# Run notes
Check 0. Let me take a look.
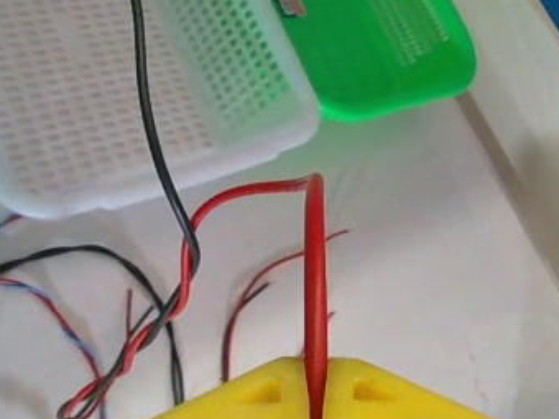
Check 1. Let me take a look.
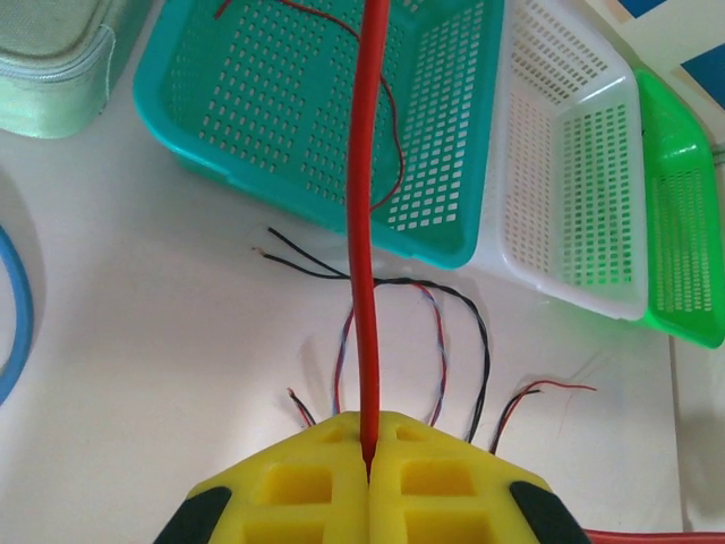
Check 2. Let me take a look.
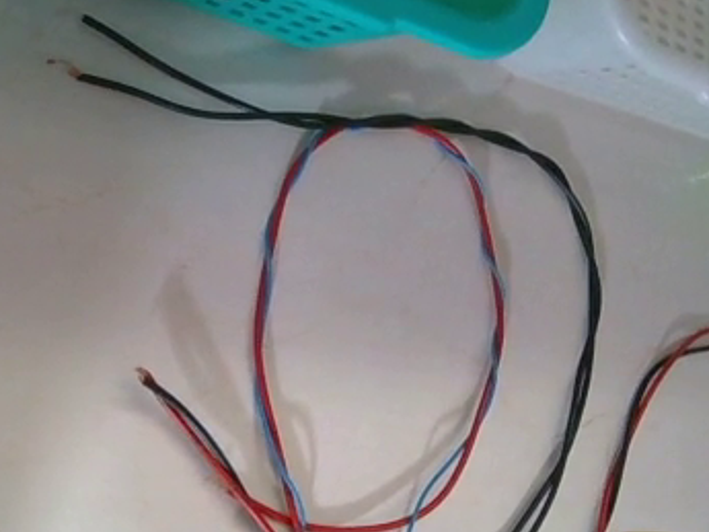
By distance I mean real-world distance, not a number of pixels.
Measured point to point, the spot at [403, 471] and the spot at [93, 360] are 14.6 cm apart.
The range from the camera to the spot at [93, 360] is 29.1 cm.
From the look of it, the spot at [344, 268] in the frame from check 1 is 41.4 cm from the camera.
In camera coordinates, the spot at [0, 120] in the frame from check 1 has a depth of 27.3 cm.
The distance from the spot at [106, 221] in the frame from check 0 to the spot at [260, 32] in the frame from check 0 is 20.0 cm.
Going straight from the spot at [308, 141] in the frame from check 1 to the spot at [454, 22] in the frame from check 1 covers 21.6 cm.
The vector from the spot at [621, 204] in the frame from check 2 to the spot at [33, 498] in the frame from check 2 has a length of 33.4 cm.
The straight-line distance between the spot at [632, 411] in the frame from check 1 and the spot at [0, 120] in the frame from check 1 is 78.7 cm.
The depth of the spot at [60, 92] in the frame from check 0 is 52.6 cm.
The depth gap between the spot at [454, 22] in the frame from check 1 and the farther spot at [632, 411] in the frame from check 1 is 18.0 cm.
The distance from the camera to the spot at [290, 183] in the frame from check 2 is 34.2 cm.
